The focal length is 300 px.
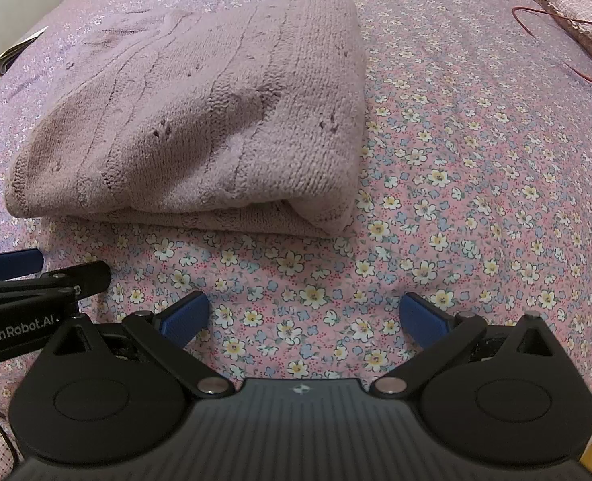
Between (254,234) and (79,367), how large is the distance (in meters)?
0.119

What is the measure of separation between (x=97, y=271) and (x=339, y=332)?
0.138 meters

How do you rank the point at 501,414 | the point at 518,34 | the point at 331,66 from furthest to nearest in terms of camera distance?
the point at 518,34
the point at 331,66
the point at 501,414

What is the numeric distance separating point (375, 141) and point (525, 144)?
0.425ft

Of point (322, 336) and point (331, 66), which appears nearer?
point (331, 66)

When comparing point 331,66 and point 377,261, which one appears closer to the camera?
point 331,66

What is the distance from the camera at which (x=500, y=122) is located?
186 mm

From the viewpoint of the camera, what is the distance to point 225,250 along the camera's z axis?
0.523 ft

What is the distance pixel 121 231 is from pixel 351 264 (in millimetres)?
140

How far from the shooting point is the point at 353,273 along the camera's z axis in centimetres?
15.4

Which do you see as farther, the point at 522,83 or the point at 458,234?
the point at 522,83

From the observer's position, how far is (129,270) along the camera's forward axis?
0.160 metres

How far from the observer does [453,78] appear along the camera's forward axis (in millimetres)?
206

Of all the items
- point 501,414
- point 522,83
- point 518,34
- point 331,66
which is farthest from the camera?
point 518,34

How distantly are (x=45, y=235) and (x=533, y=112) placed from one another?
42.4 cm

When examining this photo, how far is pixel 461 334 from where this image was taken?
0.242ft

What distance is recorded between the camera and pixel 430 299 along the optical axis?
0.146 m

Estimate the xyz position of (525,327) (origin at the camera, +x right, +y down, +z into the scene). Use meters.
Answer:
(0.070, 0.028, 0.070)

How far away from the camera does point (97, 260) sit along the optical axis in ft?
0.505

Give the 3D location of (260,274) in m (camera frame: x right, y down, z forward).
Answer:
(-0.018, 0.018, 0.156)

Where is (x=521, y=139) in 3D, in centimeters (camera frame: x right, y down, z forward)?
(17.8, -7.8, 17.9)

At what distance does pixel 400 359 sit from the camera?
139 millimetres

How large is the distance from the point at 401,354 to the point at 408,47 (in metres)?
0.256
